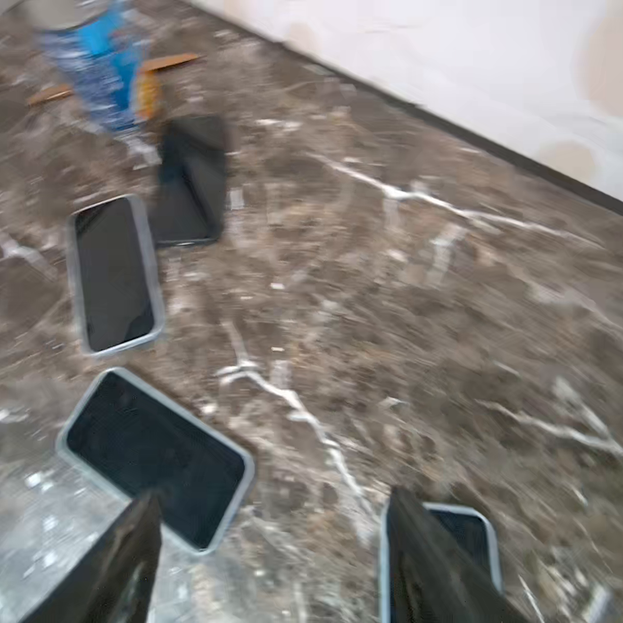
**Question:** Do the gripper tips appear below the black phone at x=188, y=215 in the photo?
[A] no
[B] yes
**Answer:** B

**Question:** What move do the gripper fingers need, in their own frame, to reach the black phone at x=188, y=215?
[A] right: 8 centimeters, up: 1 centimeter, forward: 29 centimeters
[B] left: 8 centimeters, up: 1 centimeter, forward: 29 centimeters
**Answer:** B

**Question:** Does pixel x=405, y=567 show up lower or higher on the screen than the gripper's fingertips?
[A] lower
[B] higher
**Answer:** A

